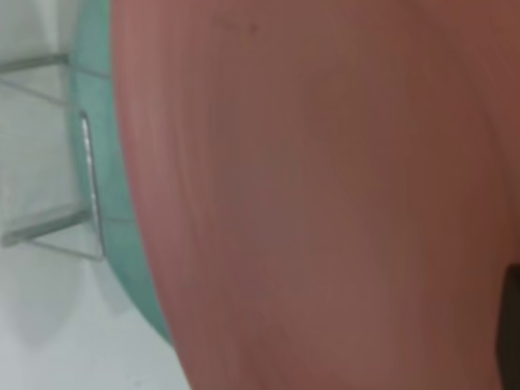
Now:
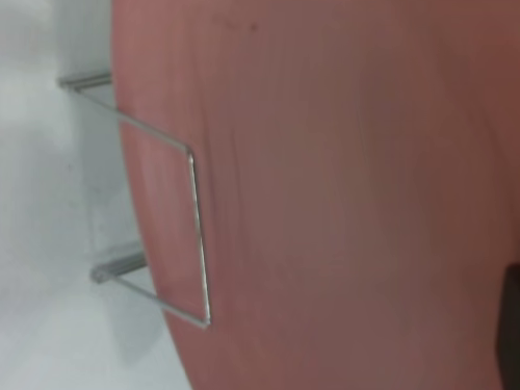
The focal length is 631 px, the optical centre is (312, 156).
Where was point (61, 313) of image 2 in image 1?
out of view
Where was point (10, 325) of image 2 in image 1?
out of view
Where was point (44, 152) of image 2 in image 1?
out of view
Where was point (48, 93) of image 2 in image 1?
out of view
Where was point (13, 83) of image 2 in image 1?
out of view
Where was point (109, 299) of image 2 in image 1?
[19, 264]
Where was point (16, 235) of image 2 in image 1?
out of view
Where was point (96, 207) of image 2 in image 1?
[6, 181]
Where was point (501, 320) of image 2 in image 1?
on the gripper
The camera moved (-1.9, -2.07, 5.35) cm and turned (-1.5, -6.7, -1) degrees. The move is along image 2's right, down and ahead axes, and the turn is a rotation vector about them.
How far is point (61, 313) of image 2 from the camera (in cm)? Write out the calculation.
In image 1: out of view, so can't triangulate
Depth ≈ 27.6 cm
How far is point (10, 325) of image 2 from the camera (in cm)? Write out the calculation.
In image 1: out of view, so can't triangulate
Depth ≈ 26.4 cm
